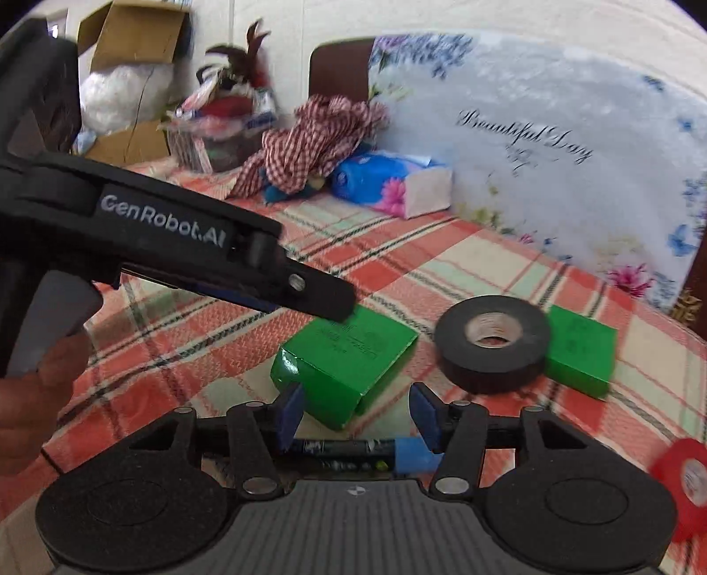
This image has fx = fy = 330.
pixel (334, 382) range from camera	16.5 cm
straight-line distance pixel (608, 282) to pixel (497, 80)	26.6 cm
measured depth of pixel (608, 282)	29.8 cm
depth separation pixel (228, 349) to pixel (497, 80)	8.0 cm
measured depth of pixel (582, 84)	22.1 cm
